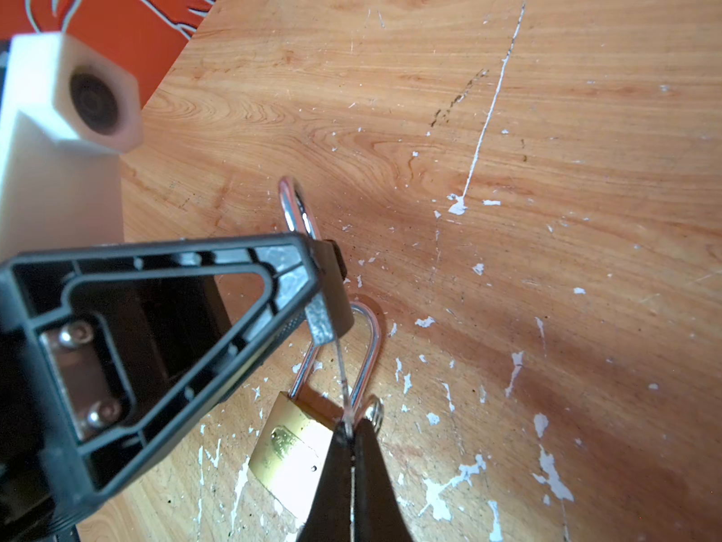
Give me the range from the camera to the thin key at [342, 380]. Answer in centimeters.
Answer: 19 cm
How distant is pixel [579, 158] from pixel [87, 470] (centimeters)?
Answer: 25 cm
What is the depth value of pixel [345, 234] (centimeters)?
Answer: 24 cm
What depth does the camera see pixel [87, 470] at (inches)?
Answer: 3 in
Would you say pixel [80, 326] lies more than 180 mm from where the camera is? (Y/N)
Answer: N
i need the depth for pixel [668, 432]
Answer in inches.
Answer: 5 in
